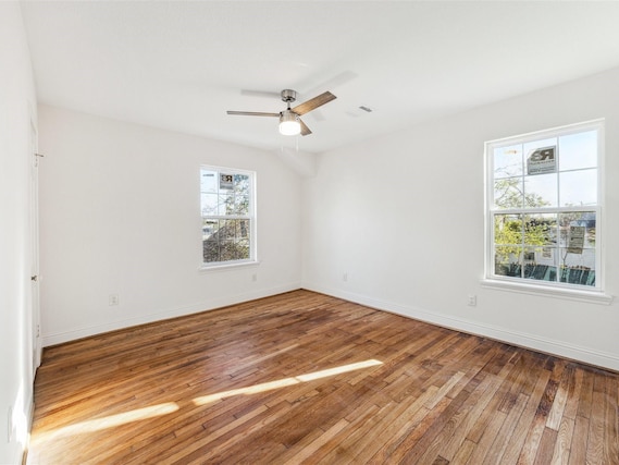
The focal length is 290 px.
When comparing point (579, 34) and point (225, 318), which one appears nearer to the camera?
point (579, 34)

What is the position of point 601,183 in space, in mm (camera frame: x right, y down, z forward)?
(2603, -438, 2534)

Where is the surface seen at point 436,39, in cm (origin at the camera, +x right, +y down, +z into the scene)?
(90, -135, 203)

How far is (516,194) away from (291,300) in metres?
3.45

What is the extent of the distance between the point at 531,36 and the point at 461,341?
9.15ft

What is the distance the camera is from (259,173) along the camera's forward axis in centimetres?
496

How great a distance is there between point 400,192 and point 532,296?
192 cm

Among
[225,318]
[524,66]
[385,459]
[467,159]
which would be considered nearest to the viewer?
[385,459]

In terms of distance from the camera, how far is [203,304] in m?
4.34

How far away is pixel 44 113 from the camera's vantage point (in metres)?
3.13

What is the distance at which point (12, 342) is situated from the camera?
5.03 ft

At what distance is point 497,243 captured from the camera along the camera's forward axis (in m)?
3.21

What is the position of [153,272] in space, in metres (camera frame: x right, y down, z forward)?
(-2.03, 0.52, 3.88)

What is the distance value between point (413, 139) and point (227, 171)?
9.19 ft

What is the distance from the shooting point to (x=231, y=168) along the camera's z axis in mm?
4612

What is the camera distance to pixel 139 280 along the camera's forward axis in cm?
377

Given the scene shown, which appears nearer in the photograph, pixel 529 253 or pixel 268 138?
pixel 529 253

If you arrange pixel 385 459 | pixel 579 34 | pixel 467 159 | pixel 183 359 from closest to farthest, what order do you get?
pixel 385 459
pixel 579 34
pixel 183 359
pixel 467 159

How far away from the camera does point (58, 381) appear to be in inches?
96.7

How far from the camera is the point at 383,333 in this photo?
11.1 ft

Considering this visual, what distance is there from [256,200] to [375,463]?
13.1 feet

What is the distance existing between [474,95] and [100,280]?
15.0ft

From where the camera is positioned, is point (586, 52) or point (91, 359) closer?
point (586, 52)
